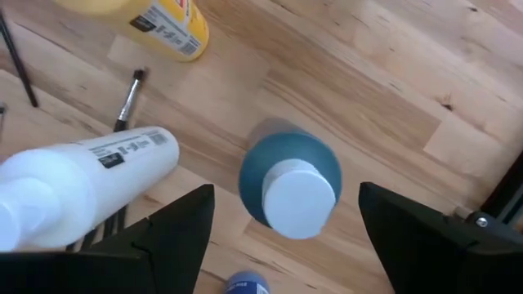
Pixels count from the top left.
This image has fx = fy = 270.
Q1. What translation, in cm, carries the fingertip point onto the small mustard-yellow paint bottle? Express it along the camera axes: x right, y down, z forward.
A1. -6.8, -8.7, 3.8

